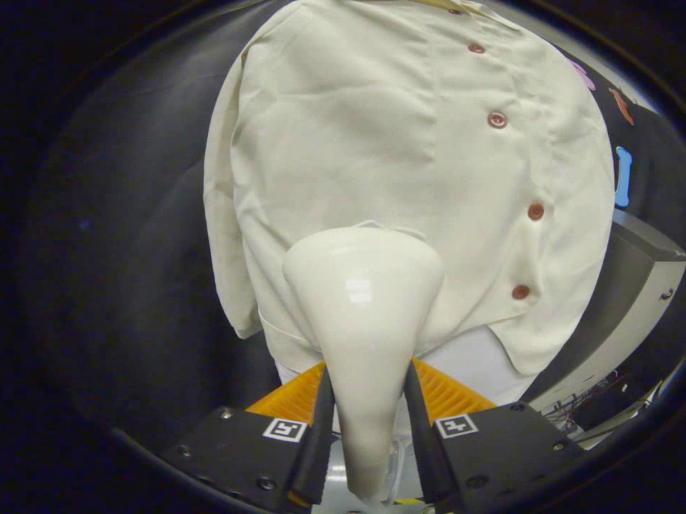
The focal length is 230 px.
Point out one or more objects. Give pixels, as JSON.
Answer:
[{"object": "cream button-up shirt", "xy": [376, 150]}, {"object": "glossy cream garment steamer", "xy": [363, 299]}]

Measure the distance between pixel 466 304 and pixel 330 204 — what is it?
12.5 cm

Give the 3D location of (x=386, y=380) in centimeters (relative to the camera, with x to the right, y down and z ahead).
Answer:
(2.0, 7.4, 10.3)

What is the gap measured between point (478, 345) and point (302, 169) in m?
0.217

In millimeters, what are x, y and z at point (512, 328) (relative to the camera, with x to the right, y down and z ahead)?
(153, 76, 159)

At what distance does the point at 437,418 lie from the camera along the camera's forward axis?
6.3 centimetres

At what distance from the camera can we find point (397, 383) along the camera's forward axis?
10.5 cm

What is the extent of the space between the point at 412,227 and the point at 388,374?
0.101m

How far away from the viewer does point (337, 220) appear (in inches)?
5.78

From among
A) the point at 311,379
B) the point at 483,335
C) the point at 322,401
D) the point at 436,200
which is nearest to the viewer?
the point at 322,401

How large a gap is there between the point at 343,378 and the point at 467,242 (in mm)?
121

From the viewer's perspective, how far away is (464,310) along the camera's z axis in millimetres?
148

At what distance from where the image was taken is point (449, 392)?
83mm

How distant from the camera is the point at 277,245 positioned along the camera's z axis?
0.160 metres

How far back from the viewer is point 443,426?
2.06 inches

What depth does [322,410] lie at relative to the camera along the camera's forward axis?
8.0cm

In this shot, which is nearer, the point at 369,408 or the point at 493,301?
the point at 369,408

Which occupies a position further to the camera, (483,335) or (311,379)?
(483,335)
